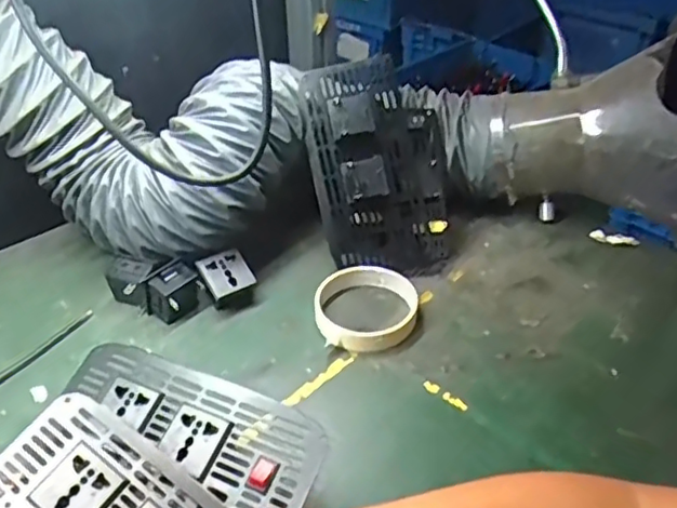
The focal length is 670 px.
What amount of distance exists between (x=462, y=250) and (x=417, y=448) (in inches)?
8.59

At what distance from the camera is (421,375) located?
0.503 metres

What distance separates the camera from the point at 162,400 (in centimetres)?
44.8

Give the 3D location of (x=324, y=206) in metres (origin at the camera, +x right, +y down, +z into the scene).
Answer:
(-0.012, -0.042, 0.595)

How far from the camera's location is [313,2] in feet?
2.428

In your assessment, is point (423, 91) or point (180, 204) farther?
point (423, 91)

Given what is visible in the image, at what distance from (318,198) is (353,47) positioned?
1995 mm

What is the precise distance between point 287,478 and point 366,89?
13.22 inches

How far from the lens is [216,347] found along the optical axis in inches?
21.09

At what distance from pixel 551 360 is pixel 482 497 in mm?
215

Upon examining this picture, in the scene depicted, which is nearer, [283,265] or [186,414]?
[186,414]

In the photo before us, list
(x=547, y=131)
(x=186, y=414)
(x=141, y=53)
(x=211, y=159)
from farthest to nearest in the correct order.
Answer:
(x=141, y=53), (x=547, y=131), (x=211, y=159), (x=186, y=414)

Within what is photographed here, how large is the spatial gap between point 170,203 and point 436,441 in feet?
0.890

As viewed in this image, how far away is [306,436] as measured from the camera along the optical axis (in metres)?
0.419

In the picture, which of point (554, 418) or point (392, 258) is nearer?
point (554, 418)

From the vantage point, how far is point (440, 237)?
60.8 cm

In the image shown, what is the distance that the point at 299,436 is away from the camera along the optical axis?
41.9cm

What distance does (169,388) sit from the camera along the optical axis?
1.490 feet

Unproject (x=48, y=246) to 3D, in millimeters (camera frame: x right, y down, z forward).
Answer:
(-275, -7, 638)

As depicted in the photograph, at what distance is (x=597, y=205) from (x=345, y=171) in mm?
247

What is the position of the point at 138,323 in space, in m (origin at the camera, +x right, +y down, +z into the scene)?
(-0.165, 0.058, 0.556)

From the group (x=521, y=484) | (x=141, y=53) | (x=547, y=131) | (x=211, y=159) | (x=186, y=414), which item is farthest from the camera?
(x=141, y=53)

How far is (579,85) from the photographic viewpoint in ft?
2.009
